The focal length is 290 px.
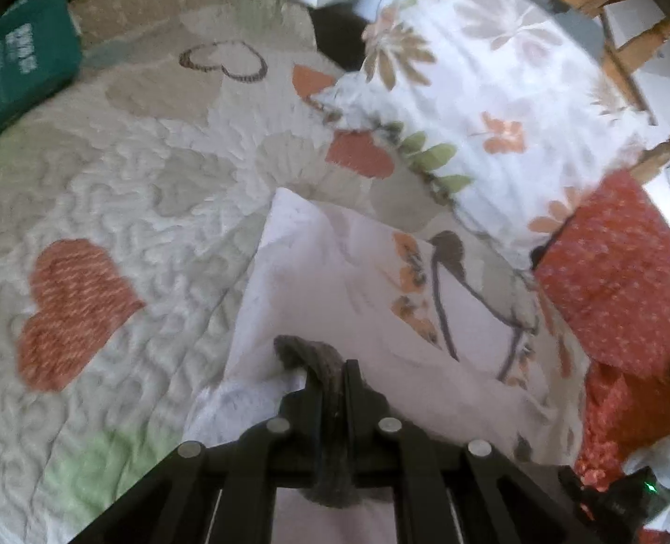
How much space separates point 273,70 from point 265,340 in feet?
1.072

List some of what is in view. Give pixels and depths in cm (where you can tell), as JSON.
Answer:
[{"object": "white garment", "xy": [328, 269]}, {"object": "green box", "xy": [14, 68]}, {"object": "floral pillow", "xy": [478, 72], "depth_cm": 28.1}, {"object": "quilted heart-pattern blanket", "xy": [103, 175], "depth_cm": 14.6}]

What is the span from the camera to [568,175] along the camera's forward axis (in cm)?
30.0

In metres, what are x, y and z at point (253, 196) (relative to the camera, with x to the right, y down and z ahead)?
(-0.063, -0.059, 0.212)

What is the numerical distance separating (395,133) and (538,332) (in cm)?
38.7

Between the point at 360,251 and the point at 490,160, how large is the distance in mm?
233

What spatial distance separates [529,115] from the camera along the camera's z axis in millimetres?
281

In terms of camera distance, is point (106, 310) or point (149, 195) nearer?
point (106, 310)

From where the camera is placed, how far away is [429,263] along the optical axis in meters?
0.297

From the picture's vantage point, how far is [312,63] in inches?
13.75

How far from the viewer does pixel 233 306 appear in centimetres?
17.4

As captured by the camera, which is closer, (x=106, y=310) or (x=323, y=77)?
(x=106, y=310)

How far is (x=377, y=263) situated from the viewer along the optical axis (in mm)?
258

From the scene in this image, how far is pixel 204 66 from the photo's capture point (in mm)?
233

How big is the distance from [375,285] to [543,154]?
1.027 feet

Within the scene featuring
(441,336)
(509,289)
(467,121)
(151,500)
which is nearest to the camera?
(151,500)

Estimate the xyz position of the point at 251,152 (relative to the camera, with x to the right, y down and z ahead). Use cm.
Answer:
(-7.2, -10.4, 22.7)

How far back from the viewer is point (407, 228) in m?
0.304
